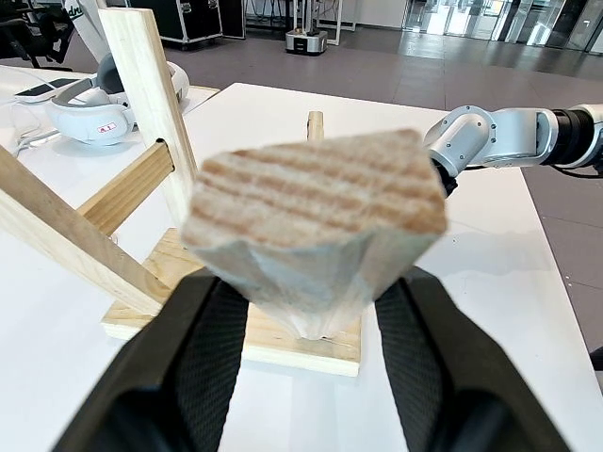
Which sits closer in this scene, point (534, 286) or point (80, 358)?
point (80, 358)

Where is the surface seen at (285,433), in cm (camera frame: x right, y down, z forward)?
(-1.8, 14.7, 22.5)

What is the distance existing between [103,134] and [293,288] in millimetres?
606

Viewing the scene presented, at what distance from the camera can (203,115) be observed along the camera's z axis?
0.64m

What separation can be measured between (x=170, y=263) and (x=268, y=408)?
178 millimetres

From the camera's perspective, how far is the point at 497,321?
0.30 m

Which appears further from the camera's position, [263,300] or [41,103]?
[41,103]

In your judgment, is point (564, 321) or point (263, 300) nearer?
point (263, 300)

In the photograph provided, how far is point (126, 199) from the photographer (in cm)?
20.8

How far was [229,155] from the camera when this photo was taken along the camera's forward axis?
66 millimetres

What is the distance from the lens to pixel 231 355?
0.08 metres

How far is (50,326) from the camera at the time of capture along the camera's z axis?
28.1 cm

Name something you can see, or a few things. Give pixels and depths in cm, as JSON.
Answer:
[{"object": "leg", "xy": [317, 212], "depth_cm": 6.0}]

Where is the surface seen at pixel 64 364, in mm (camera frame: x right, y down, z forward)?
(-219, 106, 256)

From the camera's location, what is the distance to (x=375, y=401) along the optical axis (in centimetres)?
24.3

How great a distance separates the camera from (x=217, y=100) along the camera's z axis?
0.70 metres

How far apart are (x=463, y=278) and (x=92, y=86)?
799mm

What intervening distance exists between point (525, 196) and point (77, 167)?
746mm
